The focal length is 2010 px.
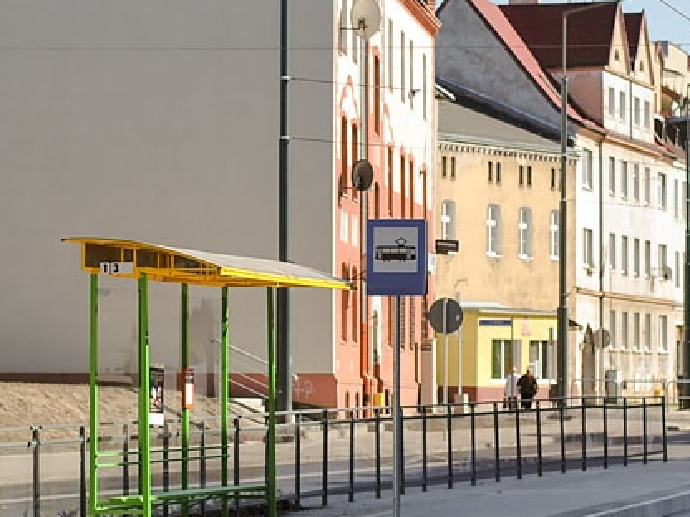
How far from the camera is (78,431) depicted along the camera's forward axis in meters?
17.6

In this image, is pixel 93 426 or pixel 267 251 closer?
pixel 93 426

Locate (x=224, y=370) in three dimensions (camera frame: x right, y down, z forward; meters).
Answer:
(-1.14, 1.06, 19.23)

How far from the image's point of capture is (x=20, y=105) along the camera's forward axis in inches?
2026

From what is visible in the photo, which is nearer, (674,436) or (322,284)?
(322,284)

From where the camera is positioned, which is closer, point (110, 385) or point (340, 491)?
point (340, 491)

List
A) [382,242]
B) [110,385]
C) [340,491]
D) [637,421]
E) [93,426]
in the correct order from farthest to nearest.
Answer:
[110,385] → [637,421] → [340,491] → [382,242] → [93,426]

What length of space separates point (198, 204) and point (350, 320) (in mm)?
5848

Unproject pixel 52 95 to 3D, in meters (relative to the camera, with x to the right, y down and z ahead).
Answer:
(-7.45, -4.16, 51.25)

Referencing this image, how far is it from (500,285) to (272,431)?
52978 millimetres

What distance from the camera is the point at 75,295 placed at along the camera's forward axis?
5079cm

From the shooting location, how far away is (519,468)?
28.8m

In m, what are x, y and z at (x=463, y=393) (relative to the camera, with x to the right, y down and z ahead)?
(3.88, 4.42, 66.05)

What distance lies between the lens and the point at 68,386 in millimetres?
44395

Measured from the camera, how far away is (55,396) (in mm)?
41079

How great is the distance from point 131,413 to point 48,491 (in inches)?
931

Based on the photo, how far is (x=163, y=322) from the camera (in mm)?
50250

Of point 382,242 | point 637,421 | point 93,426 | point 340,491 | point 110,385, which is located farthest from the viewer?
point 110,385

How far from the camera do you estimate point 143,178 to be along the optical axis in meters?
50.8

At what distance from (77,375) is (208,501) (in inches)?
1200

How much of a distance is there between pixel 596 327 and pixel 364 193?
3209 centimetres

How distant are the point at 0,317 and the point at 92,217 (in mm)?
3424

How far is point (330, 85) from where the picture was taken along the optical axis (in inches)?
1989
